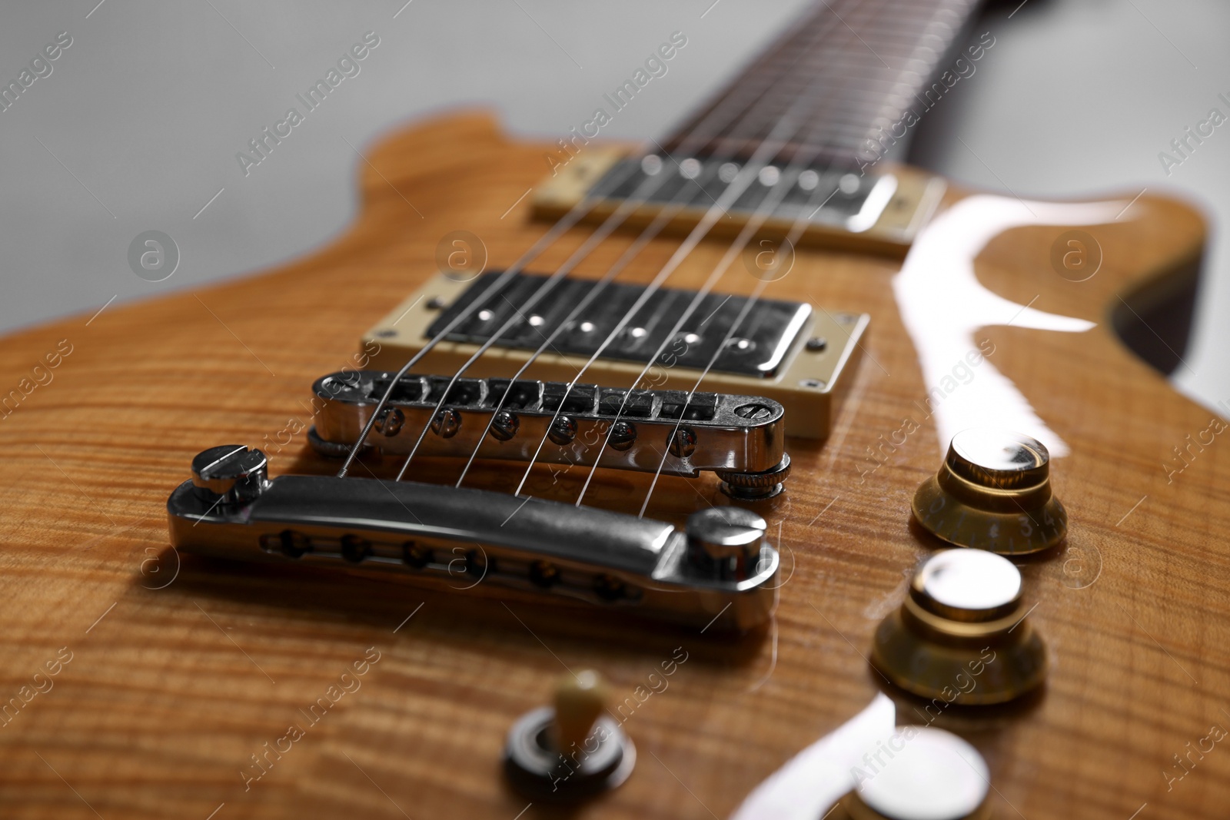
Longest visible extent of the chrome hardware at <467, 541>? 9.6 cm
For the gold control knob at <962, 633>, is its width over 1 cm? yes
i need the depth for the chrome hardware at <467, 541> 26.3 cm
